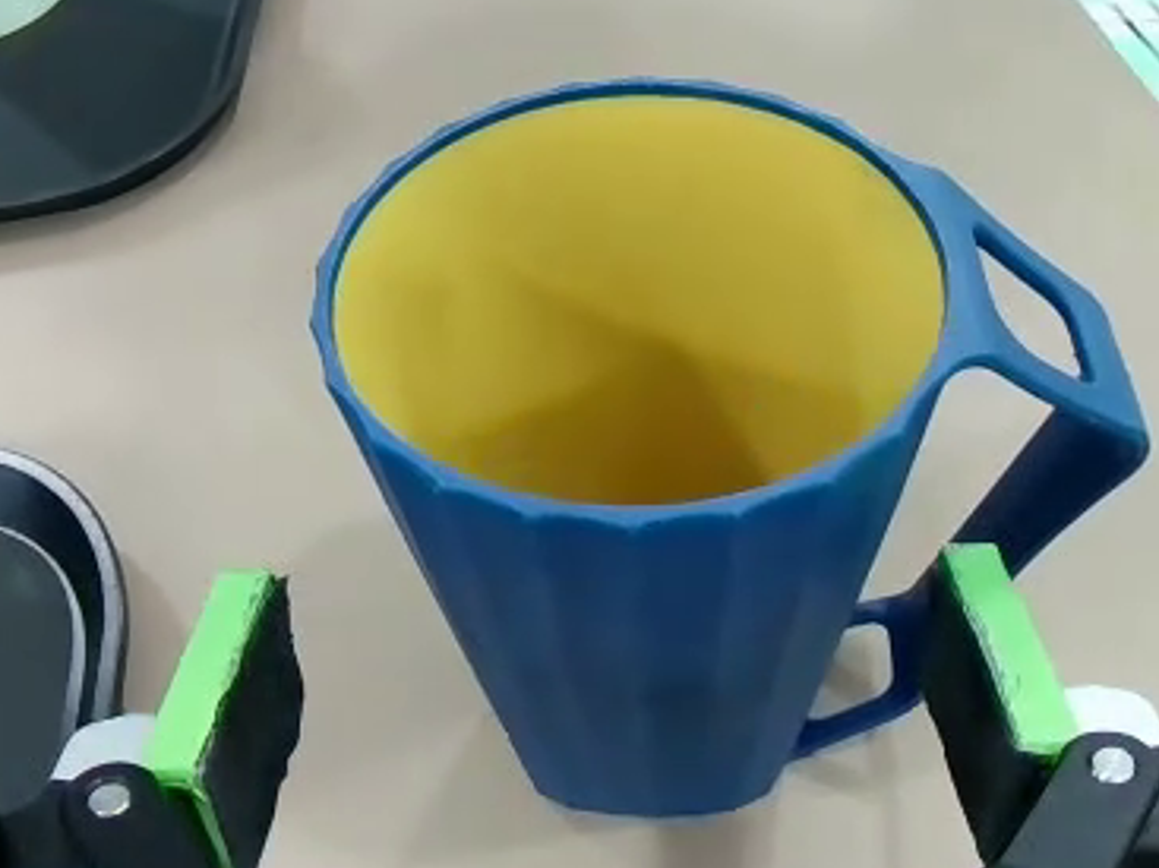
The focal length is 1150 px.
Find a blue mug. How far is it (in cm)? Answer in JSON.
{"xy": [648, 329], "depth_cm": 18.6}
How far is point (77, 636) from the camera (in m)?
0.224
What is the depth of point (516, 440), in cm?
18.5
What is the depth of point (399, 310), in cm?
15.3
